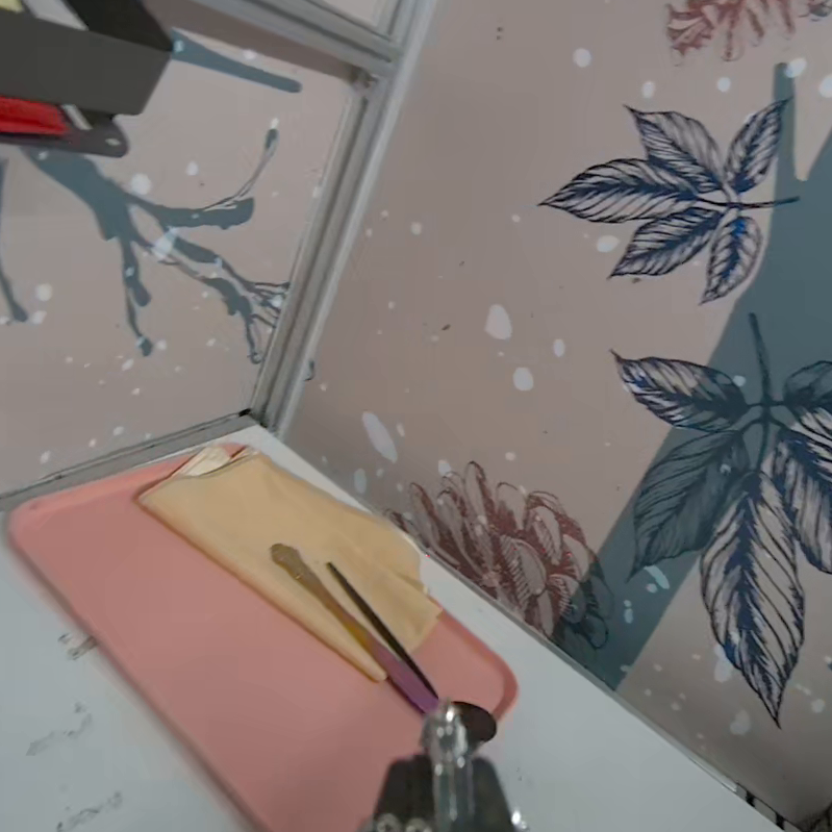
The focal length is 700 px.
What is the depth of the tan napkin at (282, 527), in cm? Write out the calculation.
Actual size ≈ 28.4 cm
Endpoints: (192, 459), (426, 635)
Size in pixels = sqrt((426 - 192)^2 + (635 - 459)^2) = 293 px
Distance = focal length * actual size / size in pixels = 700 * 28.4 / 293 = 67.8 cm
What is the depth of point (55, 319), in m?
0.58
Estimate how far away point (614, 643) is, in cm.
76.1
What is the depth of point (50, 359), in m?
0.60
